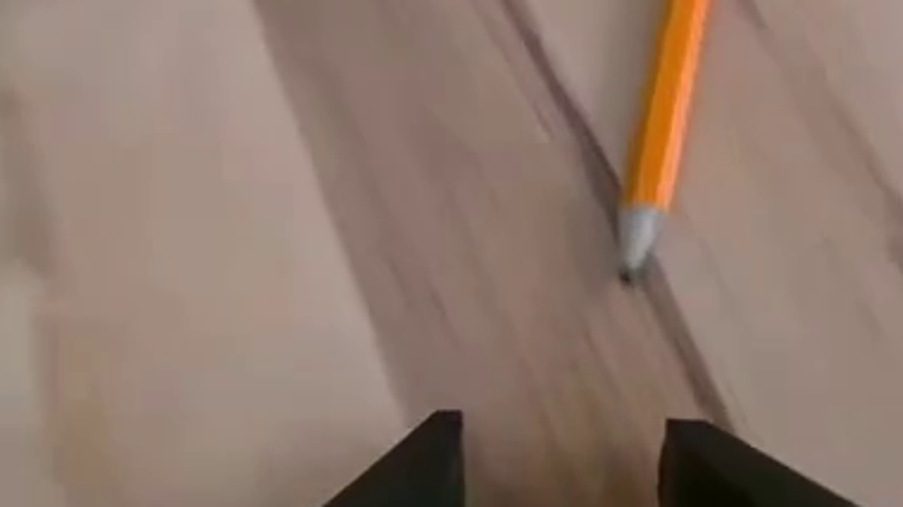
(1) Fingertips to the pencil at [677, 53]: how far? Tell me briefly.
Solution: Distance from the fingertips to the pencil at [677, 53]: 2.4 inches.
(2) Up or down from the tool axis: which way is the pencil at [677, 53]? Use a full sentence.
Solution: Move the gripper up.
